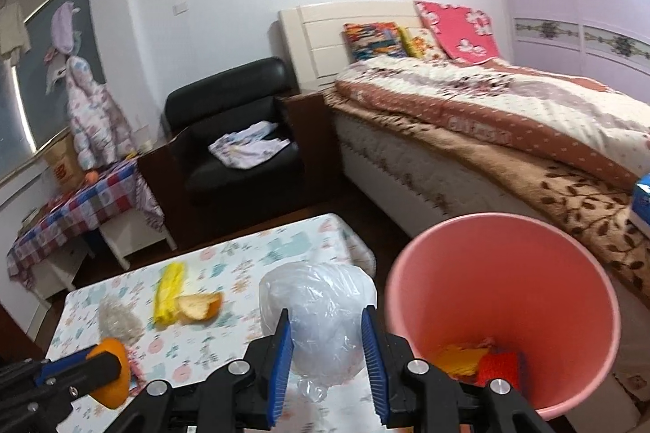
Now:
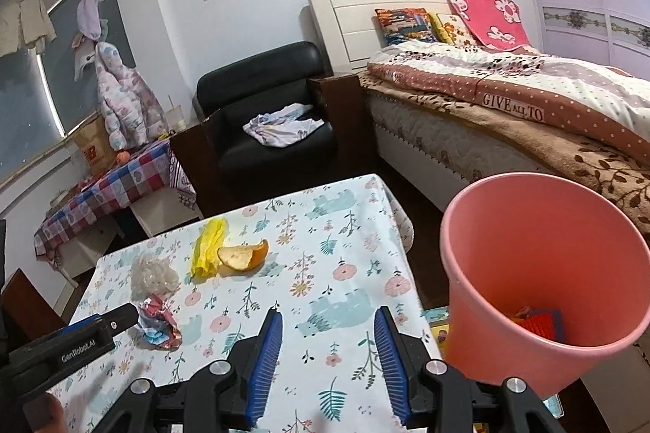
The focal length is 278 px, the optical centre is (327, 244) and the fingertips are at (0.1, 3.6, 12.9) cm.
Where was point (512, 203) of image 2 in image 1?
[471, 245]
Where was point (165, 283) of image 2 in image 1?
[129, 331]
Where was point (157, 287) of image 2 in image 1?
[122, 333]
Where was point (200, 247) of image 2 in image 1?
[160, 294]
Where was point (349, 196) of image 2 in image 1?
[303, 239]
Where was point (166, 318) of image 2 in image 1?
[132, 367]
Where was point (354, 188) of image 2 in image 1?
[309, 230]
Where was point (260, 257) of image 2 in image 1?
[216, 308]
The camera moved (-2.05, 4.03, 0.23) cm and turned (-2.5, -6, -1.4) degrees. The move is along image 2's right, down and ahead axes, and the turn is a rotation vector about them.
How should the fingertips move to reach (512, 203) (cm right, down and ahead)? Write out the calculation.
Same point in image 1: (471, 245)
Lens distortion: too large to triangulate
Depth ≈ 26.3 cm
Right of the camera ≈ 21.1 cm
Down from the camera ≈ -4.6 cm
Offset = (right, down, depth) - fingertips = (21.1, -4.6, 26.3) - (0.1, 3.6, 12.9) = (21.0, -8.2, 13.4) cm
Would closing now pinch that exact spot? no
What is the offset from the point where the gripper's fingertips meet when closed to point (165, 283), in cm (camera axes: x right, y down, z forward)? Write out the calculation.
Same point in image 1: (129, 331)
Lens distortion: too large to triangulate
Depth ≈ 28.8 cm
Right of the camera ≈ -19.3 cm
Down from the camera ≈ 4.7 cm
Offset = (right, down, depth) - fingertips = (-19.3, 4.7, 28.8) - (0.1, 3.6, 12.9) = (-19.4, 1.1, 15.9) cm
Would closing now pinch that exact spot? no
